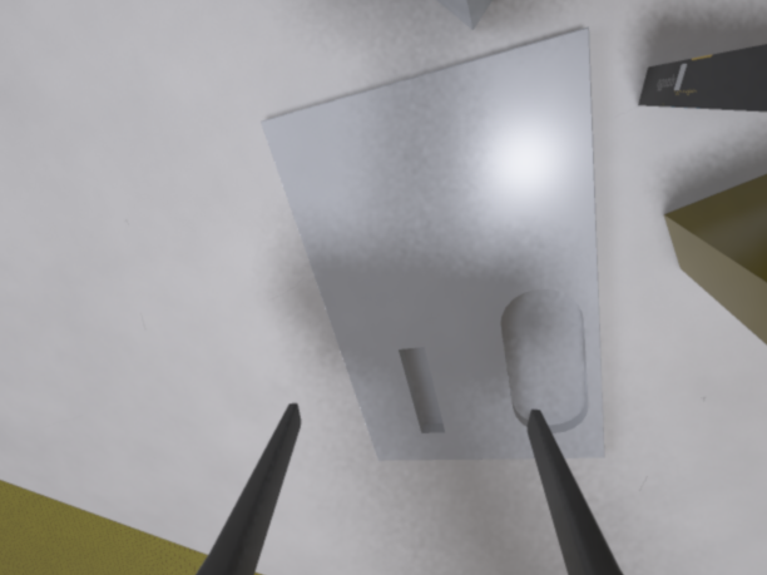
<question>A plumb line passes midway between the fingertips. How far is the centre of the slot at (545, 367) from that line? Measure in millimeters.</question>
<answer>62</answer>
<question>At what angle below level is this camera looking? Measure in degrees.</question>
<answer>61</answer>
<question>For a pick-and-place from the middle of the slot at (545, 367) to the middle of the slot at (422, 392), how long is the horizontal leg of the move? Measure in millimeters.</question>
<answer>67</answer>
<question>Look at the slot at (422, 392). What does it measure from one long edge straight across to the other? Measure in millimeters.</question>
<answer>14</answer>
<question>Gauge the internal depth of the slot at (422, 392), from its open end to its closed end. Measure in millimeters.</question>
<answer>8</answer>
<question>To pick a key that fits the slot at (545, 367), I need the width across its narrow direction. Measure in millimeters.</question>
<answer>38</answer>
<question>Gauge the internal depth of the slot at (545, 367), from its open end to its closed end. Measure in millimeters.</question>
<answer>7</answer>
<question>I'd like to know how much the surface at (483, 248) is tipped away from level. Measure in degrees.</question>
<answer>0</answer>
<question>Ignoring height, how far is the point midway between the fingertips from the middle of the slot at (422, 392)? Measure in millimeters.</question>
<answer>53</answer>
